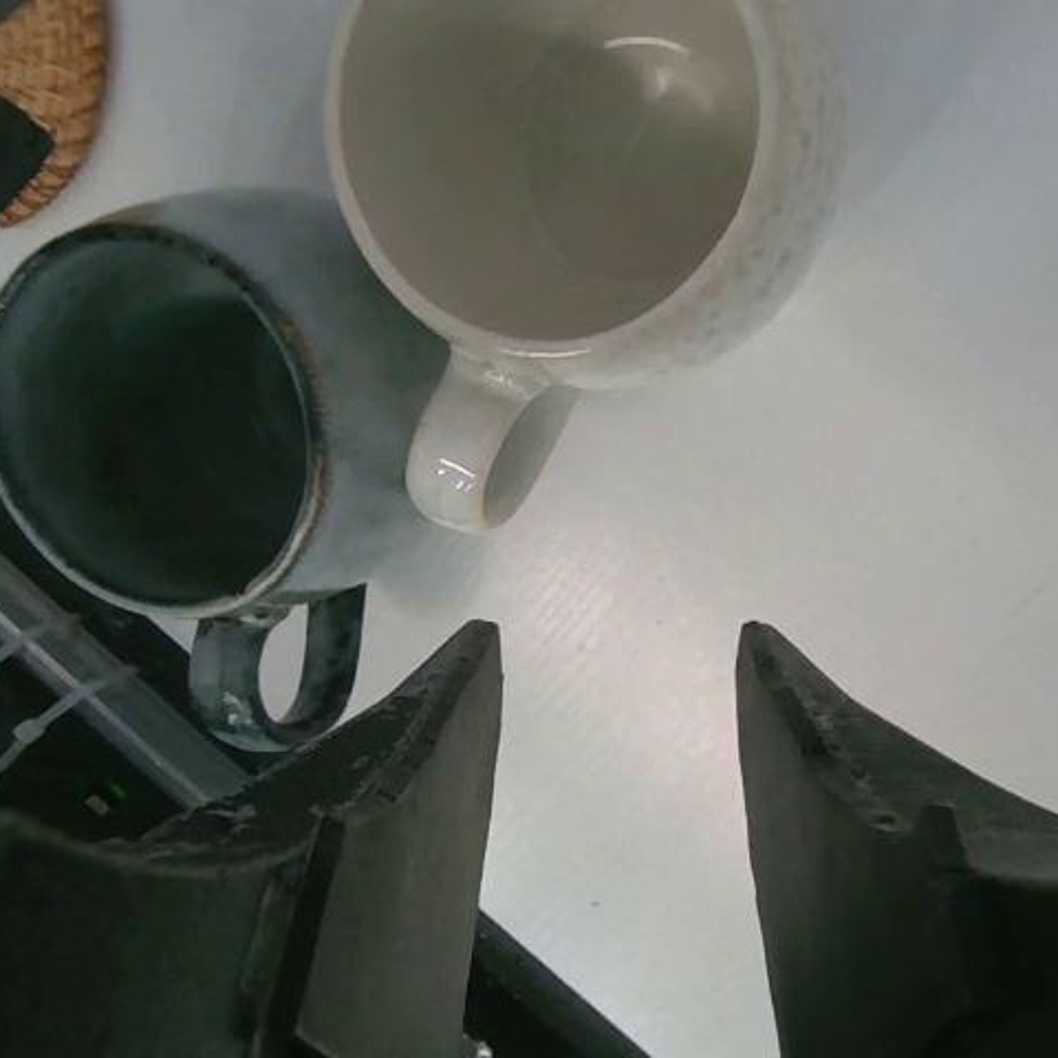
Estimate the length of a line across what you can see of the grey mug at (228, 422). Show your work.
Real size ≈ 8.7 cm
Opposite edges: (56, 239), (369, 571)
Size in pixels = √((369 - 56)² + (571 - 239)²) = 456 px
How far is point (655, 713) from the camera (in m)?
0.274
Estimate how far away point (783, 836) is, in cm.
10.4
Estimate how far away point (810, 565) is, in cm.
25.2
